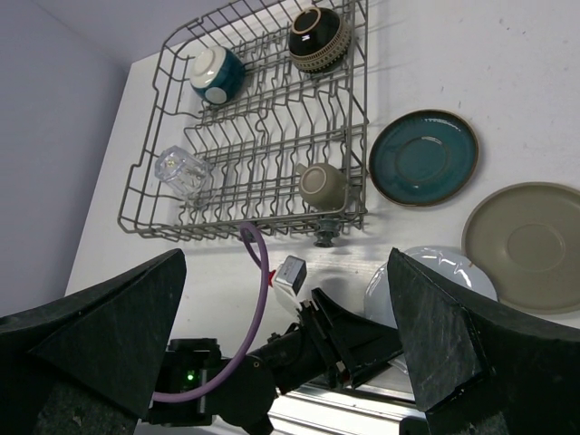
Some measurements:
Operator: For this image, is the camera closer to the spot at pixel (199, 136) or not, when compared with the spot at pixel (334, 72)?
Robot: No
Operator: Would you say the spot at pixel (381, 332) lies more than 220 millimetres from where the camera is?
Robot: Yes
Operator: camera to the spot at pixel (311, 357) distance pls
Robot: About 360 millimetres.
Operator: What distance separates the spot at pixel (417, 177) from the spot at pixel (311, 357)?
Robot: It comes to 269 millimetres.
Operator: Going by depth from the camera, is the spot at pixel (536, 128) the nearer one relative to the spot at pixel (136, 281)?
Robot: No
